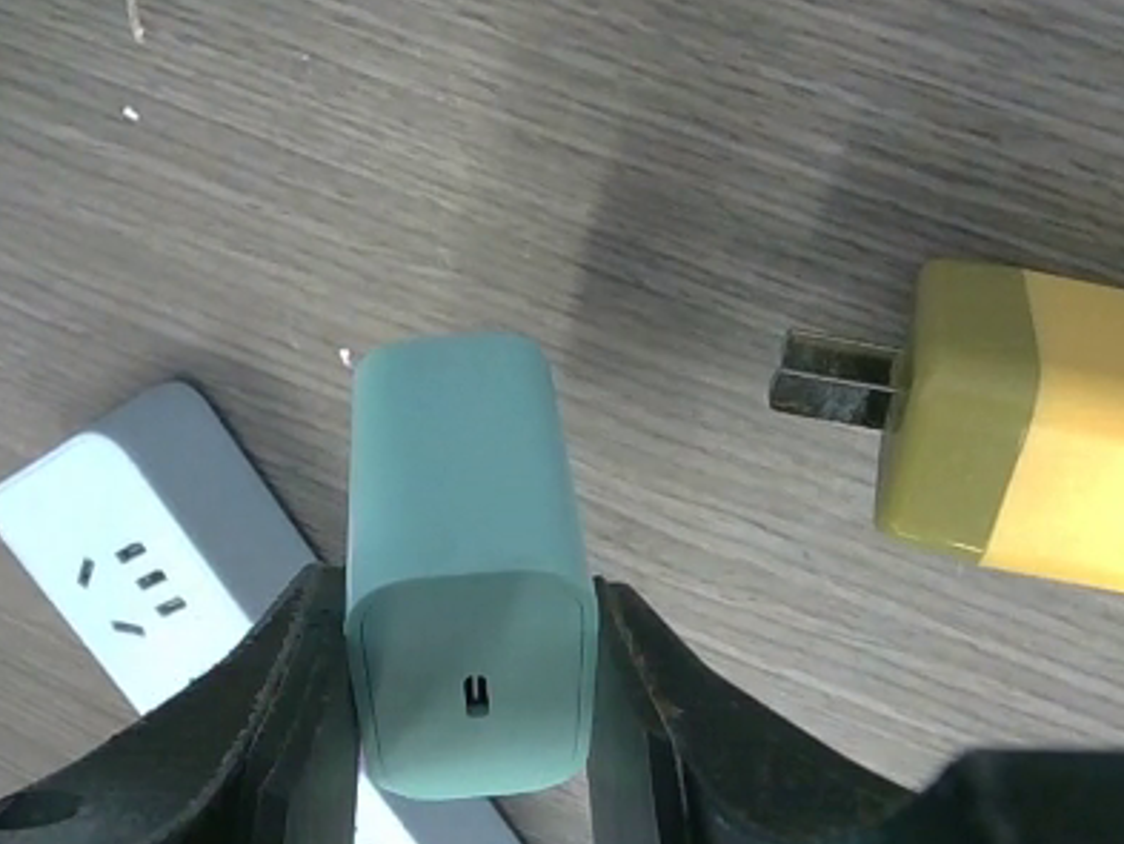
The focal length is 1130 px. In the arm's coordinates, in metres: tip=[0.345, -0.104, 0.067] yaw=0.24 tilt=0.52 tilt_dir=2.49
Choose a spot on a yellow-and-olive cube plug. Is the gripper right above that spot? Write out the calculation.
Yellow-and-olive cube plug: pixel (1096, 442)
Spot straight below the gripper: (472, 607)
Error right in the image ≈ 0.070 m
Error up in the image ≈ 0.032 m
Image right, in the arm's axes = (cos(yaw), sin(yaw)) = (cos(0.24), sin(0.24)) = (0.971, 0.238)
Image up, in the arm's axes = (-sin(yaw), cos(yaw)) = (-0.238, 0.971)
Move = error right × image right + error up × image up = 0.070 × (0.971, 0.238) + 0.032 × (-0.238, 0.971) = (0.060, 0.048) m
Goal = tip + move = (0.345, -0.104) + (0.060, 0.048) = (0.405, -0.056) m
Length of the move = √(0.060² + 0.048²) = 0.077 m
Lined up (within 0.02 m)? 0.077 ≥ 0.02, so no
